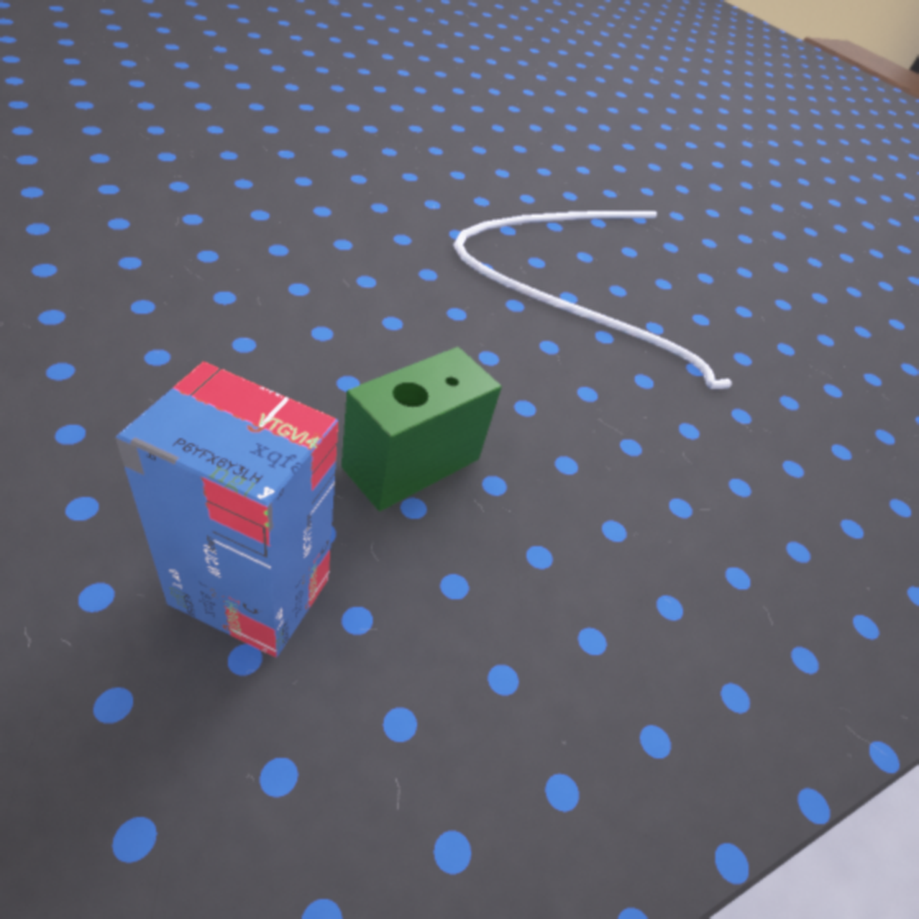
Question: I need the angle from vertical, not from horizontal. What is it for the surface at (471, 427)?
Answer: 0 deg

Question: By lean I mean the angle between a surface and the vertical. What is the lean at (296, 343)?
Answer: 90 deg

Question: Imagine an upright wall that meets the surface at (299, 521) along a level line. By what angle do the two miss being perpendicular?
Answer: 90 deg

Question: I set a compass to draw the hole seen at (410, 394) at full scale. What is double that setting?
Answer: 15 millimetres

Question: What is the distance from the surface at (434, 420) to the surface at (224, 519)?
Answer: 105 millimetres

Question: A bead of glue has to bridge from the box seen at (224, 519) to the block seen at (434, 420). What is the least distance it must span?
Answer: 41 millimetres

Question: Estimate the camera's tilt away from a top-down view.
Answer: 43 deg

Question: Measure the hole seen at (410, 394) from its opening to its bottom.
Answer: 11 millimetres

